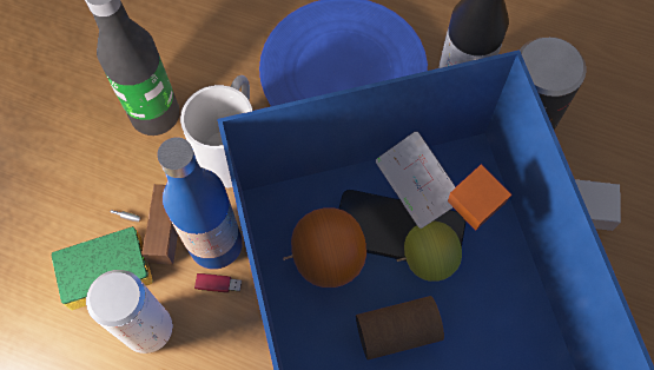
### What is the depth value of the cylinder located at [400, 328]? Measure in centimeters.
around 74.4 cm

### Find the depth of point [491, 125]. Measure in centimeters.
around 85.0 cm

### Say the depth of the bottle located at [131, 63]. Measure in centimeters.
around 75.3 cm

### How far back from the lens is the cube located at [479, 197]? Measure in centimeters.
around 71.3 cm

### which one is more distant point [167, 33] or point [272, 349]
point [167, 33]

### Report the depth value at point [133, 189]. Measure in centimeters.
around 86.0 cm

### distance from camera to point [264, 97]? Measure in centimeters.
around 90.6 cm

